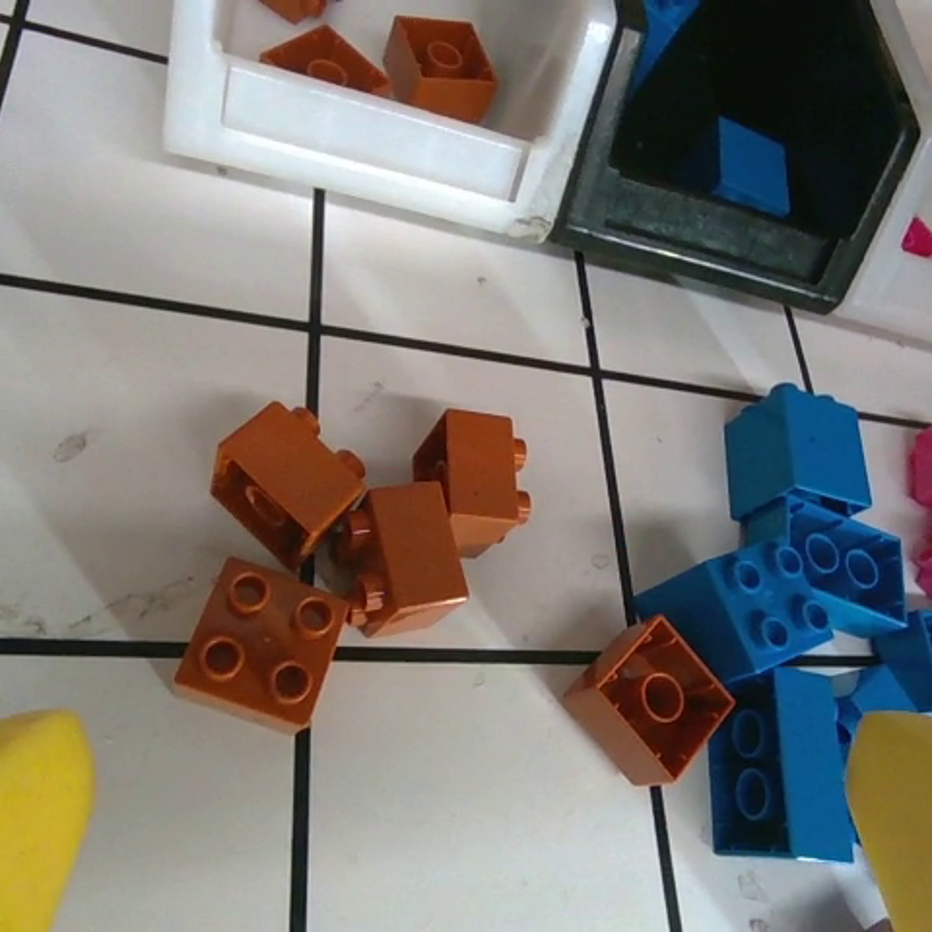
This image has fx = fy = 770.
Q: In a horizontally mirrored copy of this shot, the orange-brown lego near (x=259, y=655) sits on which side of the blue brick near (x=746, y=612), right or left?
A: right
Q: If a robot asked for the item further left, in the camera's view, chose wrongly, which did it take, the orange-brown lego near (x=259, y=655) or the blue brick near (x=746, y=612)?
A: the blue brick
Q: If the photo is rotated 90 degrees clockwise, which ends up farther left: the blue brick near (x=746, y=612) or the blue lego near (x=777, y=767)?
A: the blue lego
